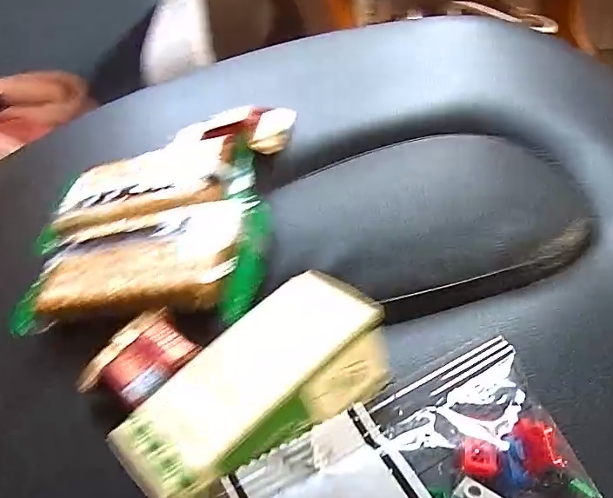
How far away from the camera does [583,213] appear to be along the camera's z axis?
0.207 m

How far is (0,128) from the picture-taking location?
581mm

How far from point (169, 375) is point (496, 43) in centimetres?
34.0

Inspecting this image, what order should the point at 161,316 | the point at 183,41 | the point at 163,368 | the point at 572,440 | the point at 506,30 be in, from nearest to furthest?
1. the point at 572,440
2. the point at 163,368
3. the point at 161,316
4. the point at 506,30
5. the point at 183,41

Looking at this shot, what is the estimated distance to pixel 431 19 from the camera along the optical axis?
0.429 m

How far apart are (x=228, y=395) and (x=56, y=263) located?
14.0 centimetres

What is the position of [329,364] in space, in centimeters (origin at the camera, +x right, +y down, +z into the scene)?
(0.6, 3.0, 13.5)

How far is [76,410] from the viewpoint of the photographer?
7.29 inches

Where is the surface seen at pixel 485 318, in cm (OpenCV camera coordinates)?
(6.1, 2.3, 17.5)

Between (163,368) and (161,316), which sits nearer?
(163,368)

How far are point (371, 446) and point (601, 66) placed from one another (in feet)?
1.091

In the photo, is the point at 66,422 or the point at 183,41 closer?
the point at 66,422

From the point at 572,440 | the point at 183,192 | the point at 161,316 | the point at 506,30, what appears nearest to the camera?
the point at 572,440

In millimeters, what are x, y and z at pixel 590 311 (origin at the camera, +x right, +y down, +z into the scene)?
(98, 18, 167)

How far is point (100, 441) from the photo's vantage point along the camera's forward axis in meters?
0.171

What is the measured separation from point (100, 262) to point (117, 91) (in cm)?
78.4

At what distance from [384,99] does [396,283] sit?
161 mm

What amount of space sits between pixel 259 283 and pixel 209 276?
22 millimetres

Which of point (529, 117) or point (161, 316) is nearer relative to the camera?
point (161, 316)

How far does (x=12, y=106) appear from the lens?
696 mm

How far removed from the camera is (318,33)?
2.570 ft

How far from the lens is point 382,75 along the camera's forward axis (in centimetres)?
34.6

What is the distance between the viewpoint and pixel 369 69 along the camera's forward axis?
0.357m
